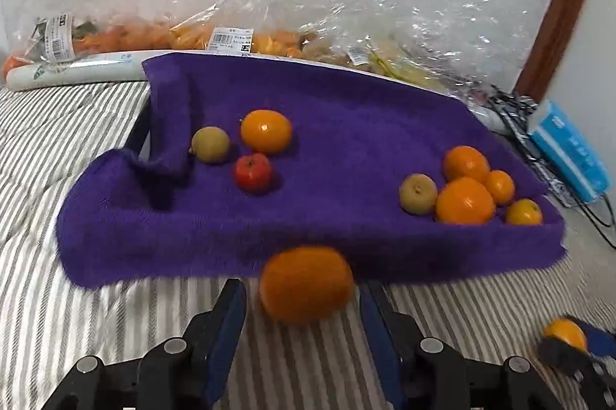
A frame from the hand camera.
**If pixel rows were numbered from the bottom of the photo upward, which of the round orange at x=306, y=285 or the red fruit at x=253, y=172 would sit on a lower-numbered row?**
the round orange

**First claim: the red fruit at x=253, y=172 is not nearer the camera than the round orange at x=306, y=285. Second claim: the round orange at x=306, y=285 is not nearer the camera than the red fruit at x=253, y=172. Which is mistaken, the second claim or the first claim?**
the second claim

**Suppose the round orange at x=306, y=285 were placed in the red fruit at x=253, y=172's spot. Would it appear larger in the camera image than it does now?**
no

